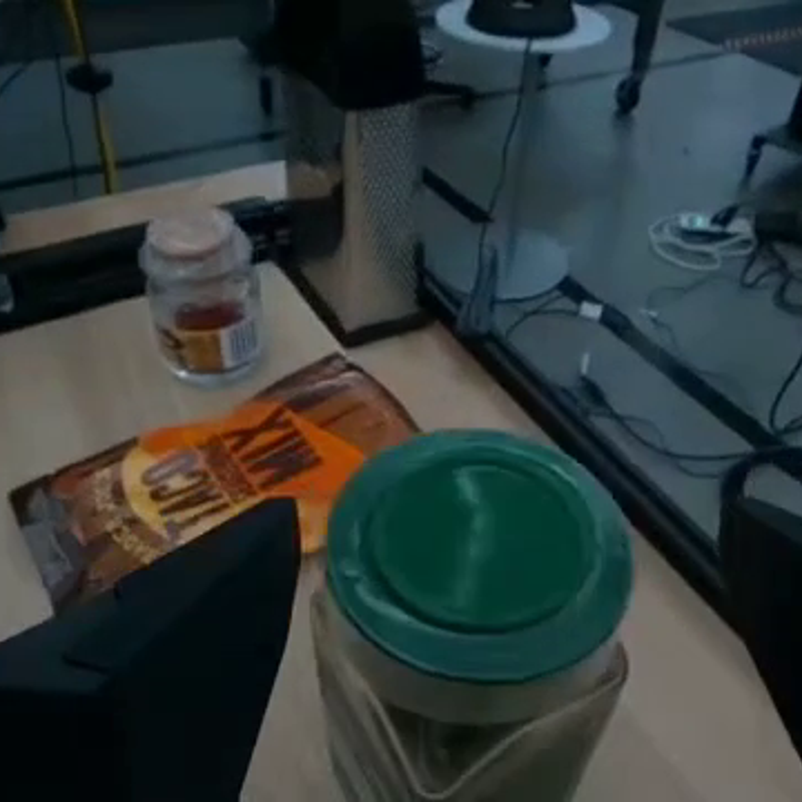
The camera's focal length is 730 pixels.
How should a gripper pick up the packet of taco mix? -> Pinch it gently by a raised edge and lift slowly, since the packet is flat and flexible.
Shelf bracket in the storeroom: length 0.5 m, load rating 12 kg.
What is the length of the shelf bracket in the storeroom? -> The shelf bracket in the storeroom is 0.5 m long.
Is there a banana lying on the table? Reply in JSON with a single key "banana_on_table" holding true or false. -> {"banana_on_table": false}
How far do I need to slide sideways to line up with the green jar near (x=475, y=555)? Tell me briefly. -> Should be 0.6 centimeters left.
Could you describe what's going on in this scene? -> A dark gripper reaches over a pale wooden tabletop holding a few food containers and a packet. Beyond the table's black edge is a dim room with a grey floor, scattered cables and wheeled furniture.
